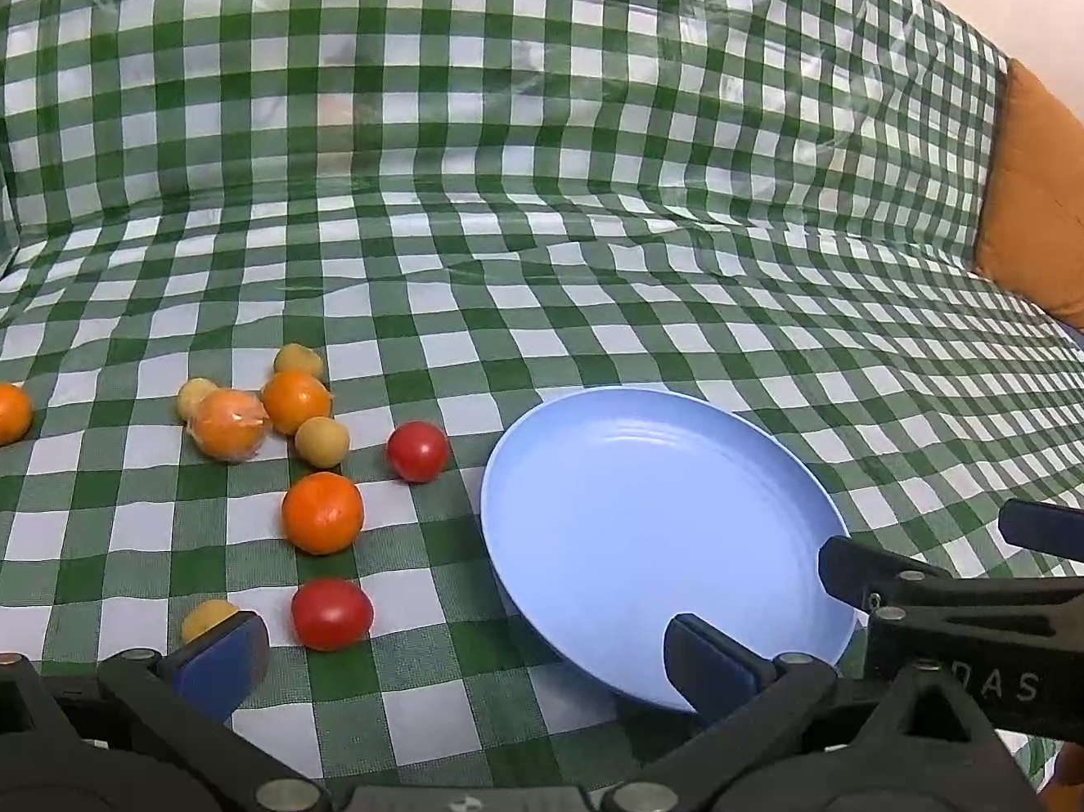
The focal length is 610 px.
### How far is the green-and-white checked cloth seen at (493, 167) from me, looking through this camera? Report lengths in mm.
I'd estimate 569 millimetres.

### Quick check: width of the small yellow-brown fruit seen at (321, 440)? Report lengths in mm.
My estimate is 29 millimetres.

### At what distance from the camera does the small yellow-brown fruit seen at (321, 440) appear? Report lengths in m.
That's 0.313 metres.

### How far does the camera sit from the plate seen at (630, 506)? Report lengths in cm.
I'd estimate 31.6 centimetres.

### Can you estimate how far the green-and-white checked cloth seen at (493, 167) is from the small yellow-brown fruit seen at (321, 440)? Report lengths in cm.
Around 40.4 centimetres.

